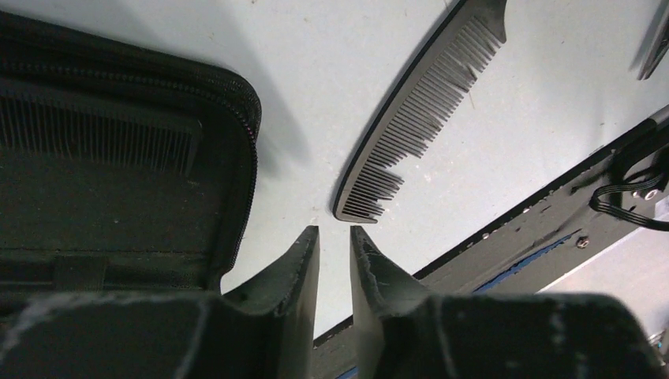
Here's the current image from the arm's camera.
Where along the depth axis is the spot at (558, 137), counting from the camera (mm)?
Around 202 millimeters.
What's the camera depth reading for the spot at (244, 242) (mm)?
Around 173 millimeters.
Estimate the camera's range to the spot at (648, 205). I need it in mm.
269 millimeters or so.
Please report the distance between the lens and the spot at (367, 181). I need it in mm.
175 millimeters from the camera.
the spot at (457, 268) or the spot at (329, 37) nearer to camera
The spot at (329, 37).
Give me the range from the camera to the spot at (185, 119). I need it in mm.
Approximately 118 millimeters.
